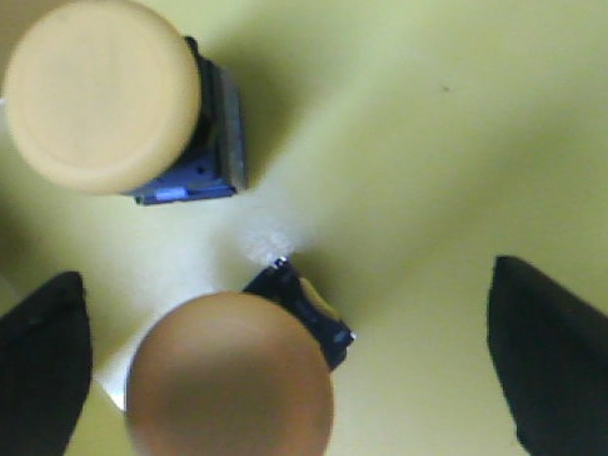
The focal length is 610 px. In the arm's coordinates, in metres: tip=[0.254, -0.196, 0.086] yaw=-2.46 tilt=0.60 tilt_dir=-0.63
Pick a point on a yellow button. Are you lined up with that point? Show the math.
Yellow button: pixel (101, 92)
Where the gripper would land if it went straight down: (294, 311)
Gap right in the picture: about -0.032 m
Gap up in the picture: about 0.040 m
Picture right, in the arm's axes = (cos(yaw), sin(yaw)) = (cos(-2.46), sin(-2.46)) = (-0.777, -0.630)
Picture up, in the arm's axes = (-sin(yaw), cos(yaw)) = (0.630, -0.777)
Move = gap right * picture right + gap up * picture up = -0.032 * (-0.777, -0.630) + 0.040 * (0.630, -0.777) = (0.050, -0.011) m
Goal = tip + move = (0.254, -0.196) + (0.050, -0.011) = (0.304, -0.207) m
Length of the move = sqrt(0.050^2 + (-0.011)^2) = 0.051 m
Lined up (within 0.02 m)? 0.051 >= 0.02, so no
